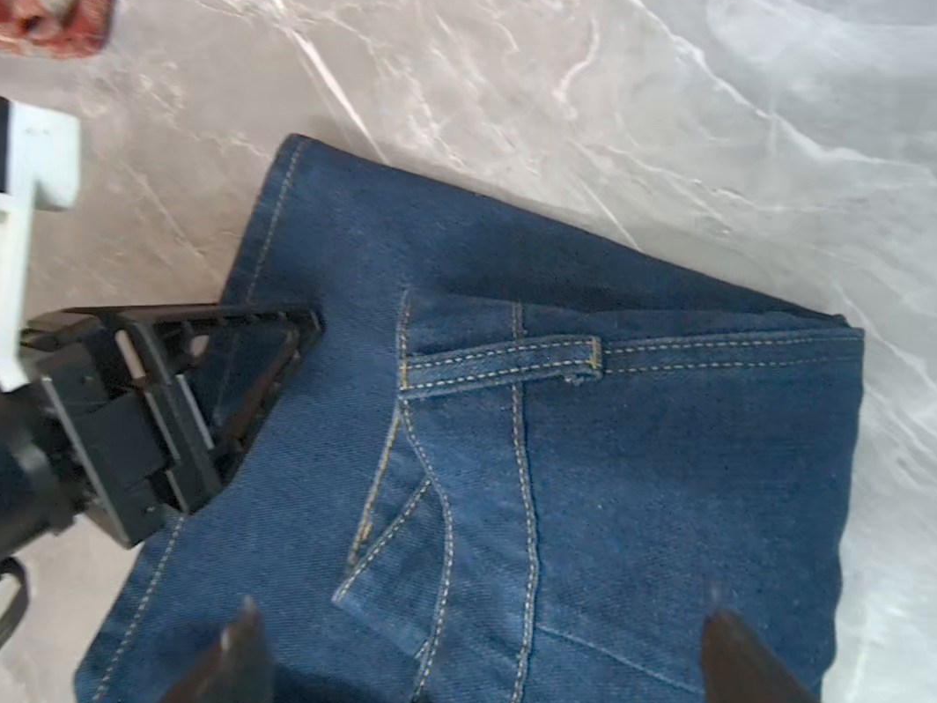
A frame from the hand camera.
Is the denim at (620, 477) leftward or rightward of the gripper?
right
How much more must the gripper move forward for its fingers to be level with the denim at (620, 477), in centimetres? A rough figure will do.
10 centimetres
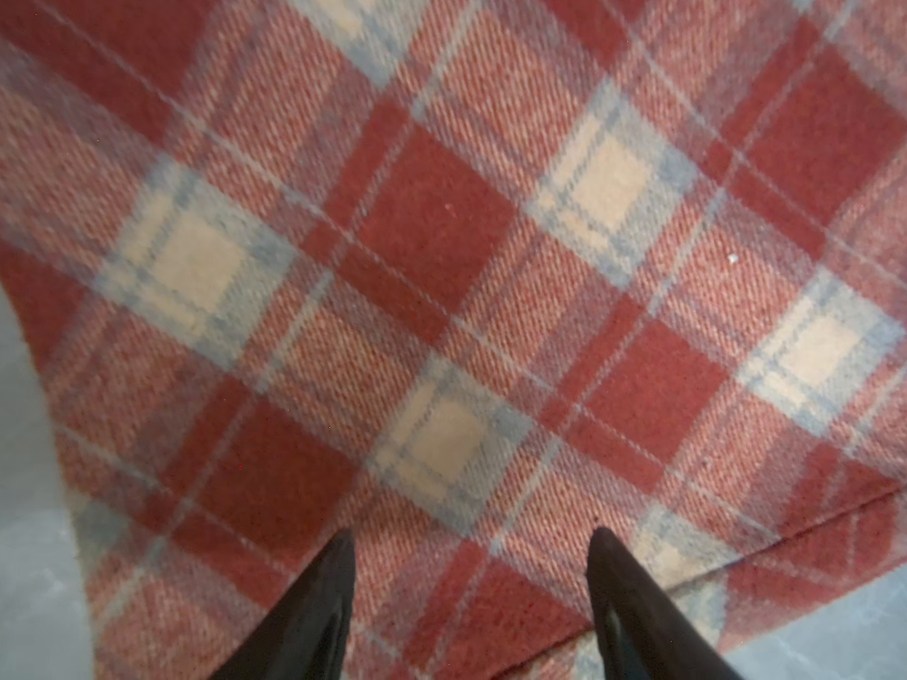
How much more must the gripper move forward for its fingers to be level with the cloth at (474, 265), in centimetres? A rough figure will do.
5 centimetres
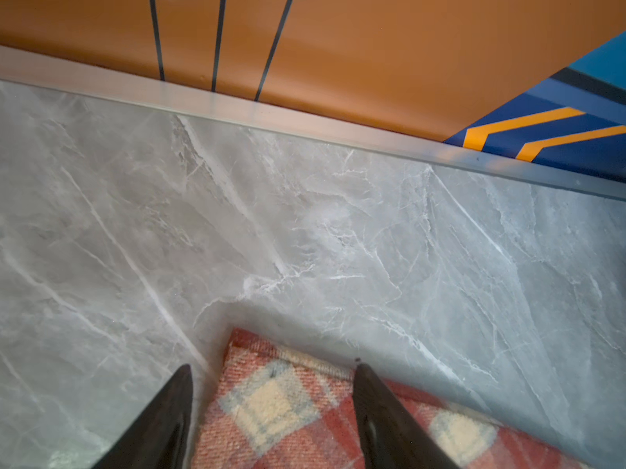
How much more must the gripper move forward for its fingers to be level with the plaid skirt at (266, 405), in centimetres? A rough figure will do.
3 centimetres
